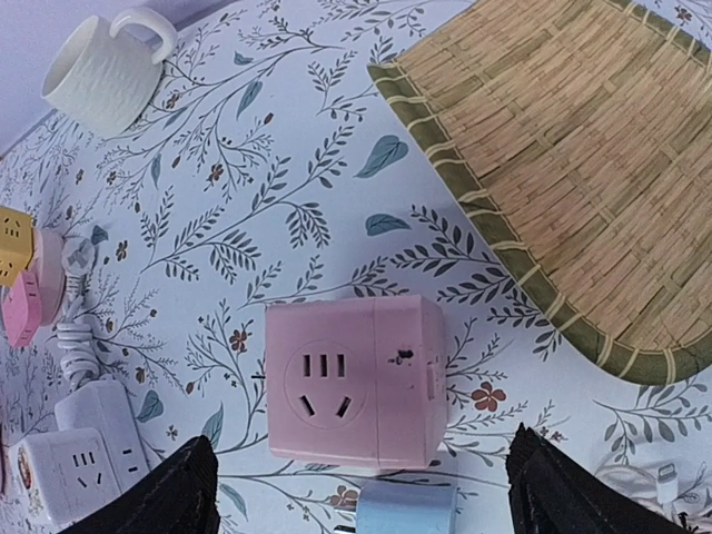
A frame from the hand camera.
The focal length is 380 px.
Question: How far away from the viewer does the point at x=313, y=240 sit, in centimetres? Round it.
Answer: 20 centimetres

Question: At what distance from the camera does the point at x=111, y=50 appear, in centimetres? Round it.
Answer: 24 centimetres

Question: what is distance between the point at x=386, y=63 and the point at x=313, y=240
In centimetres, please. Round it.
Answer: 10 centimetres

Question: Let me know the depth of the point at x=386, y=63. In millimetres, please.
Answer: 177 millimetres

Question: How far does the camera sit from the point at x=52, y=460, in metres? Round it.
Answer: 0.15 metres

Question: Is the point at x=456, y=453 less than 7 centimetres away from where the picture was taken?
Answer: no

